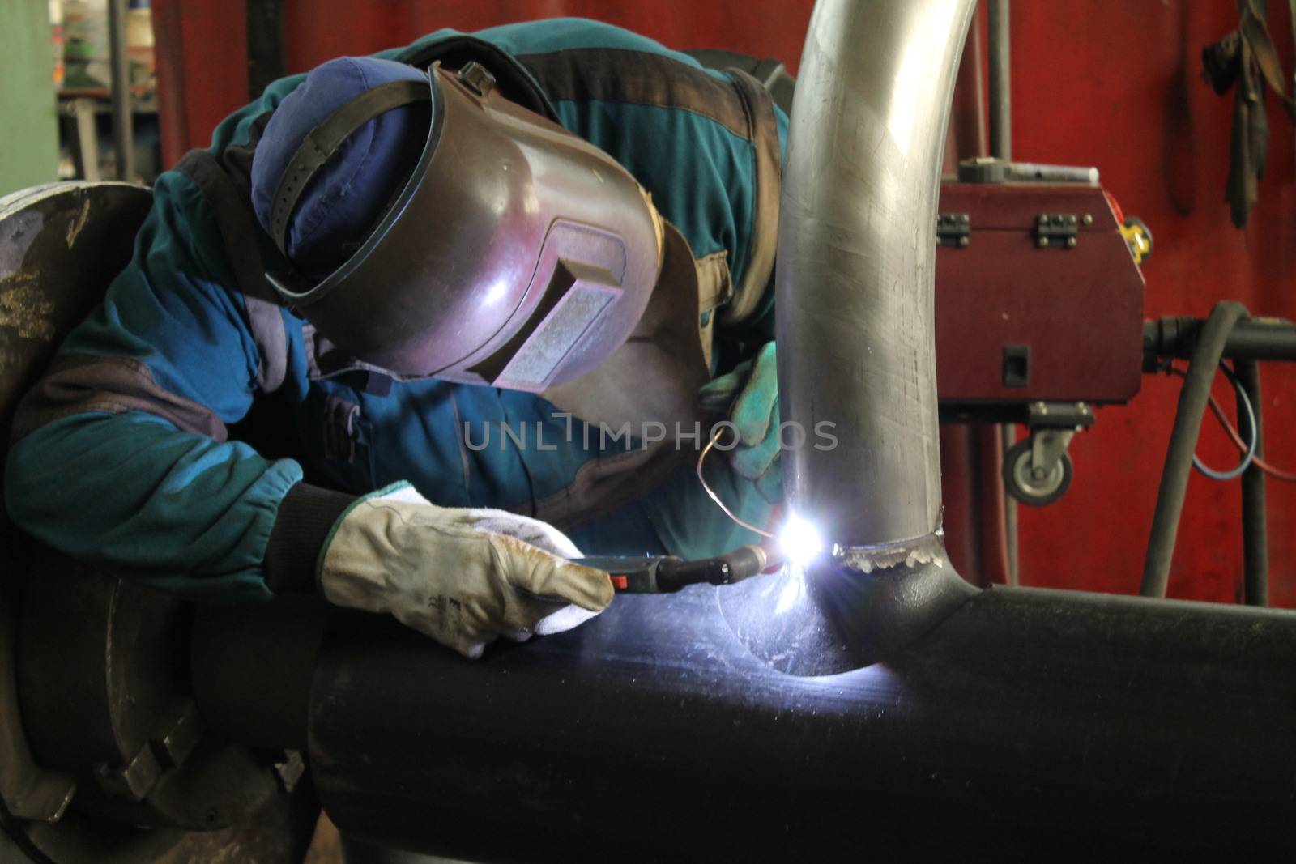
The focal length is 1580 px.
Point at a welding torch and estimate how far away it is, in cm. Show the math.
Location: (682, 570)
Endpoints: (576, 563), (781, 563)
Size in the image = 781 - 576 = 205 px
True size ≈ 13.5 cm
Distance = focal length * true size / size in the image = 1580 * 13.5 / 205 = 104.0 cm
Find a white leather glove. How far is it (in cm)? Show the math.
Location: (457, 572)
Endpoints: (324, 546), (609, 597)
Size in the image = sqrt((609 - 324)^2 + (597 - 546)^2) = 290 px
True size ≈ 20.7 cm
Distance = focal length * true size / size in the image = 1580 * 20.7 / 290 = 112.8 cm
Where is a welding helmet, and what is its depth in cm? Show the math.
Location: (454, 229)
Endpoints: (259, 144), (645, 307)
Size in the image = sqrt((645 - 259)^2 + (307 - 144)^2) = 419 px
True size ≈ 32.4 cm
Distance = focal length * true size / size in the image = 1580 * 32.4 / 419 = 122.2 cm
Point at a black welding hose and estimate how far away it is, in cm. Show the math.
Location: (1186, 446)
Endpoints: (1144, 596), (1222, 300)
Size in the image = sqrt((1222 - 1144)^2 + (596 - 300)^2) = 306 px
True size ≈ 35.1 cm
Distance = focal length * true size / size in the image = 1580 * 35.1 / 306 = 181.2 cm
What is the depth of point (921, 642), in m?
0.98
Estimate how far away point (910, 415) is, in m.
0.99
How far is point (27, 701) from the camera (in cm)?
118.2
